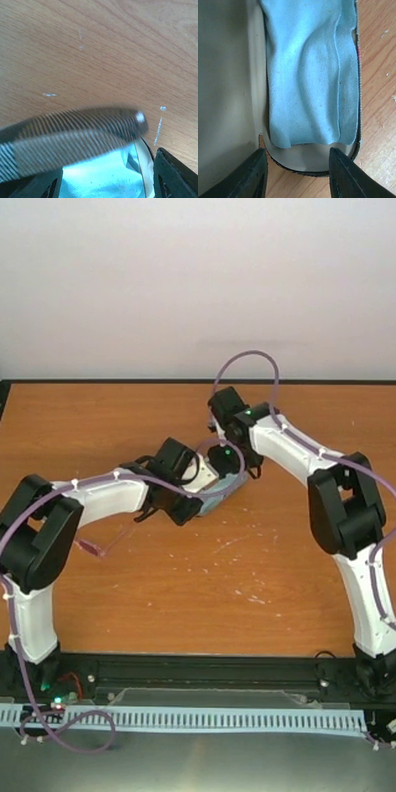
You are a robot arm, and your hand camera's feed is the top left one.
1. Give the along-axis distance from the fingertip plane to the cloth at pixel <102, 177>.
Around 1.6 centimeters to go.
